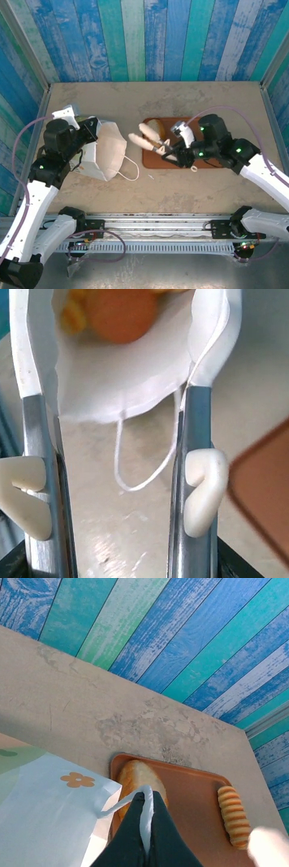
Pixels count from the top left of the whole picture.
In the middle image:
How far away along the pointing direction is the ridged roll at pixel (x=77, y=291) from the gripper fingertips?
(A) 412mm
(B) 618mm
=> (A)
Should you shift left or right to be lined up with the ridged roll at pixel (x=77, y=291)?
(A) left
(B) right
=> (A)
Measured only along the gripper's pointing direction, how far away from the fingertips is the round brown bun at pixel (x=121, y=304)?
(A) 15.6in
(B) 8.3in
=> (A)
